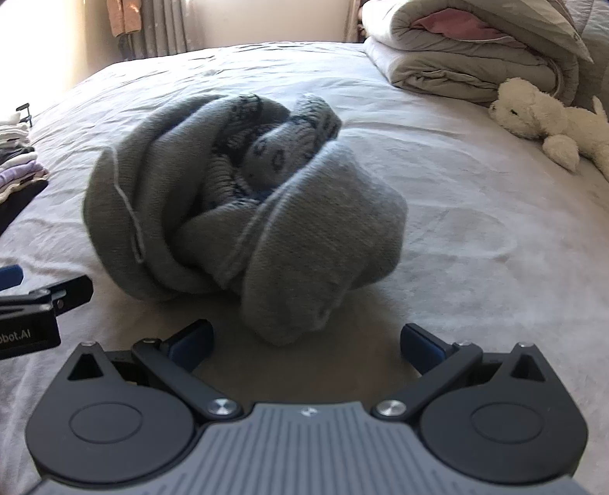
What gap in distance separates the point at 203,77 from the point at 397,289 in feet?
2.317

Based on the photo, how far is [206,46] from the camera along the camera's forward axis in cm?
188.7

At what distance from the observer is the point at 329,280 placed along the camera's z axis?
0.381 feet

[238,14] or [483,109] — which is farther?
[238,14]

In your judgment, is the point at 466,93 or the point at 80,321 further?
the point at 466,93

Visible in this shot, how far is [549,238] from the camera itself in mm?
206

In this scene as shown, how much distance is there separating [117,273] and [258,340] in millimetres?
82

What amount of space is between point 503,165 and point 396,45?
385 millimetres

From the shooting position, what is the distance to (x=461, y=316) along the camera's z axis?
15.4 centimetres

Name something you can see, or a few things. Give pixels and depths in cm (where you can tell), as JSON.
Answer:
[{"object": "fluffy white plush toy", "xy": [544, 117]}, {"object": "crumpled grey-blue knitted sweater", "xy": [242, 214], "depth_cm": 11.7}]

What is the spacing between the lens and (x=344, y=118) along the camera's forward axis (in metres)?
0.369

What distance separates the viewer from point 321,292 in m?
0.119

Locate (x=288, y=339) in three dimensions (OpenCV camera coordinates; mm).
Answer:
(-8, 44, 134)

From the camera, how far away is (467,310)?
0.515ft

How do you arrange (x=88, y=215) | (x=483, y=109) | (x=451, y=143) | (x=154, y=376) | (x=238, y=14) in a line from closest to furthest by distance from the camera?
(x=154, y=376) → (x=88, y=215) → (x=451, y=143) → (x=483, y=109) → (x=238, y=14)

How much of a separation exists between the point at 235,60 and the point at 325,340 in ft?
3.036

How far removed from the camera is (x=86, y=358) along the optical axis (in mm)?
68

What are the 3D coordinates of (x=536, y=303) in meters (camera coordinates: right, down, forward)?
(0.170, 0.039, 0.158)
